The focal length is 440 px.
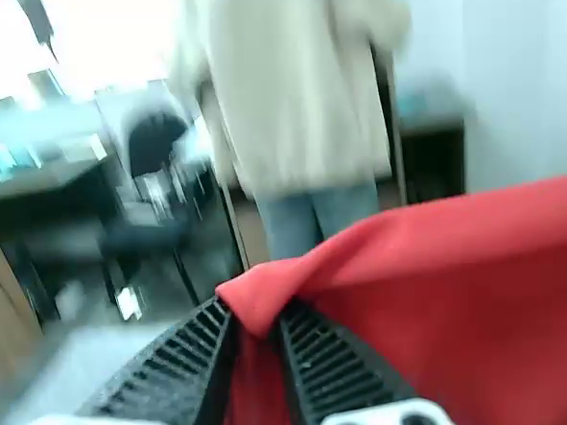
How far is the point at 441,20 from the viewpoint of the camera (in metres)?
1.635

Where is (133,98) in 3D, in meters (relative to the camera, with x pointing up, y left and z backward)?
(0.546, 0.717, -2.096)

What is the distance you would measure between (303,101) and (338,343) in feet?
2.766

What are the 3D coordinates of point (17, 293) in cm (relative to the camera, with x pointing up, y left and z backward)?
(-32.8, 108.3, -177.9)

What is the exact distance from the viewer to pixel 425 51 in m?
1.745

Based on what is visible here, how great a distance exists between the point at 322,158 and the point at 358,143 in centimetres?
8.2

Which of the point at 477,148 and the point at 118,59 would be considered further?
the point at 118,59

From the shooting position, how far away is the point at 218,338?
3.98 inches

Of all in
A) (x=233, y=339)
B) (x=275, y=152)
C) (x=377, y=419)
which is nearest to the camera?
(x=377, y=419)

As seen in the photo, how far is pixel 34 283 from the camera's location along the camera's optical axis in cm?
195.0

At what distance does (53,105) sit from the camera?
2.151m

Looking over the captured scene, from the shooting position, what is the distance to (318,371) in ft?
0.300

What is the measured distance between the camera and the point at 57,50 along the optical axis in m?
2.088

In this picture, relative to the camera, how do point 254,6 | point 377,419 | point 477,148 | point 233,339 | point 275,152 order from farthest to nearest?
point 477,148
point 275,152
point 254,6
point 233,339
point 377,419

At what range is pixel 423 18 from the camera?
1702mm

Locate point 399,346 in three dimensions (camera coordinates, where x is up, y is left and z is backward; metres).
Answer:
(-0.038, -0.033, -0.126)

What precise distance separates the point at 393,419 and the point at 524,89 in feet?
5.393

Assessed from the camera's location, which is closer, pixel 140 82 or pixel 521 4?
pixel 521 4

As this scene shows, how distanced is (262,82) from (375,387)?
869mm

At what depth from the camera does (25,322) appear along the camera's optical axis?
1785 millimetres

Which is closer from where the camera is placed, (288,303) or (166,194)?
(288,303)

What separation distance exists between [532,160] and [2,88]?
2403 mm

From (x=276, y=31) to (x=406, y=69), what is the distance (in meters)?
1.159
